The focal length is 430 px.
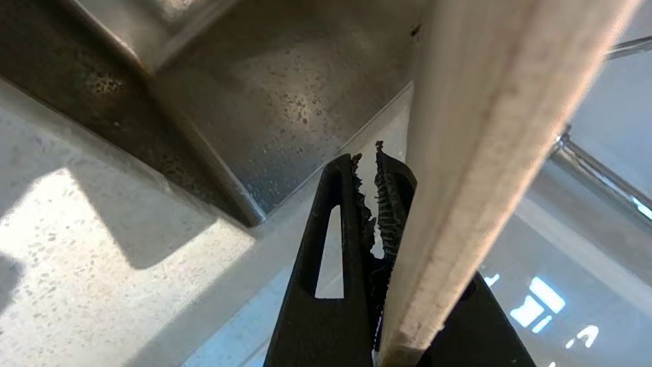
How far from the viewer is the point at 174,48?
16.92 inches

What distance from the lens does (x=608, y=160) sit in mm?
429

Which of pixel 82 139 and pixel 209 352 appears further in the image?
pixel 209 352

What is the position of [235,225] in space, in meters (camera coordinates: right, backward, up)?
(-0.067, -0.317, -0.031)

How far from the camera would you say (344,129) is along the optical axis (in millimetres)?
389

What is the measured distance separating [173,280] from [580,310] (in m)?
0.37

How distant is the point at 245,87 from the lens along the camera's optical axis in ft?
1.36

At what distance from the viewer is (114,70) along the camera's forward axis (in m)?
0.38

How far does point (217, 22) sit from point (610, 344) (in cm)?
49.7

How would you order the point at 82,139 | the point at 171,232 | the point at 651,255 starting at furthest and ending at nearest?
1. the point at 651,255
2. the point at 171,232
3. the point at 82,139

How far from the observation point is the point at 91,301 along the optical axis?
24.2cm

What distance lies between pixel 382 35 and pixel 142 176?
282 mm

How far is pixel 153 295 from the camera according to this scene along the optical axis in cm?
29.0

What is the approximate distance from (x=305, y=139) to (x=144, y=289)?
18.7cm

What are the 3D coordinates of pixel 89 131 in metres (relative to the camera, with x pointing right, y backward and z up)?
(-0.101, -0.181, 0.022)

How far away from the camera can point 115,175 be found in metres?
0.19

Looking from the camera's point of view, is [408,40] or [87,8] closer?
[87,8]

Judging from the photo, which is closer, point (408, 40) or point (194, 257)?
point (194, 257)

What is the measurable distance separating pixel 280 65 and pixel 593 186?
12.18 inches

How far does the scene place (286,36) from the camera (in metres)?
0.42

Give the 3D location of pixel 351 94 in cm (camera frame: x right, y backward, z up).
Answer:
(2.3, -39.6, 8.2)

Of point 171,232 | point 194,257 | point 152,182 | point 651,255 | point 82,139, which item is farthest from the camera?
point 651,255

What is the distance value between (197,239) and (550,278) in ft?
1.12
